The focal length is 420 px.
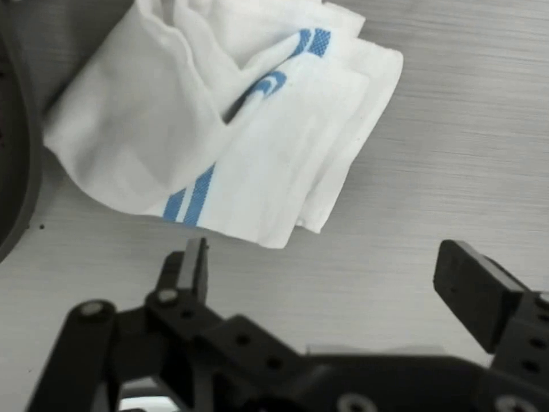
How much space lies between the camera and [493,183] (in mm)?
326

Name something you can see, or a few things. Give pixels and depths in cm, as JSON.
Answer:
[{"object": "counter", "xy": [492, 143], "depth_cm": 30.6}]

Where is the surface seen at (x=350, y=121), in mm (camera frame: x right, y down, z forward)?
(48, -54, 271)

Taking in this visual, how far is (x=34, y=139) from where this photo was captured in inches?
8.55

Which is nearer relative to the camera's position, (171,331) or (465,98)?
(171,331)

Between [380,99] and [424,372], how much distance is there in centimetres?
20.4

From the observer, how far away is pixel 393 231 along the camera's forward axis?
0.343m

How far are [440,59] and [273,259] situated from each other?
0.187m

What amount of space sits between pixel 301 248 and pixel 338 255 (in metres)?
0.033

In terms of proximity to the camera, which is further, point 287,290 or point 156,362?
point 287,290

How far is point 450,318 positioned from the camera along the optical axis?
408 mm

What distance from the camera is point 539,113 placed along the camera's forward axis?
11.69 inches

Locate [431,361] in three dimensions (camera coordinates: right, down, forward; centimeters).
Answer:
(3.5, 3.5, 9.8)

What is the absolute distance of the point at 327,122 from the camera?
268 mm

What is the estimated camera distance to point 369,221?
1.097 feet

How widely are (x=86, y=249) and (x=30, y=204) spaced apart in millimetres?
89

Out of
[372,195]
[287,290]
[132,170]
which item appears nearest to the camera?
[132,170]

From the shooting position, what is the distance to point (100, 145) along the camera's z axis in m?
0.255
